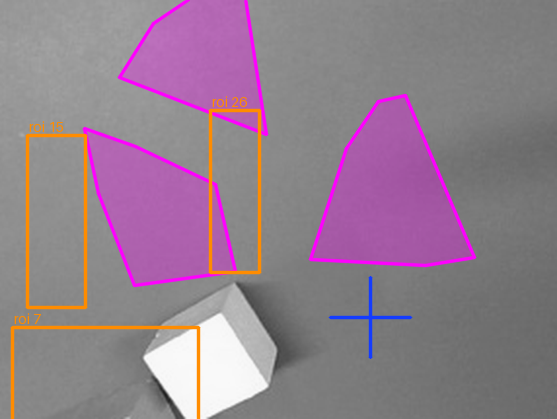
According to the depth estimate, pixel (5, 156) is 53 cm from the camera.
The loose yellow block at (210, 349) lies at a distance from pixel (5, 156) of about 20 cm.
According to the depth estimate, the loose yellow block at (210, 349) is 49 cm from the camera.
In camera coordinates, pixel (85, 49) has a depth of 51 cm.
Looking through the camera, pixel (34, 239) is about 54 cm away.
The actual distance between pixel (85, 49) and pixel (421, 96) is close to 23 cm.
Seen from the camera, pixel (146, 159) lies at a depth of 52 cm.
